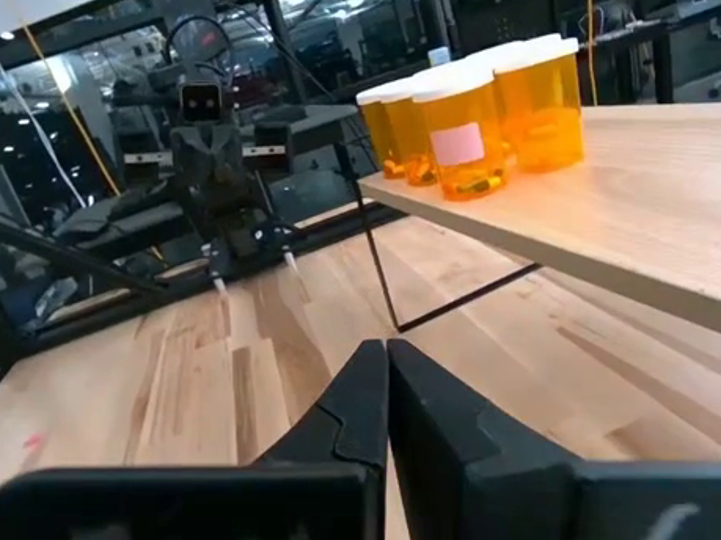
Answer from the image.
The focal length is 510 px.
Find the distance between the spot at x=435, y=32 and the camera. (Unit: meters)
~3.486 m.
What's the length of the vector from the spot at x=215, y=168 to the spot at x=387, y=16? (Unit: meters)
~3.325 m.
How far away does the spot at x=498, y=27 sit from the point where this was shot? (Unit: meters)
~2.273 m.
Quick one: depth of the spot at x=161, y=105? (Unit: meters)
~0.565 m.
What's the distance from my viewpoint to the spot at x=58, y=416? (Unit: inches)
~20.0 in.
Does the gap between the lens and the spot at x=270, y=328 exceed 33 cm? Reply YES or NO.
YES.
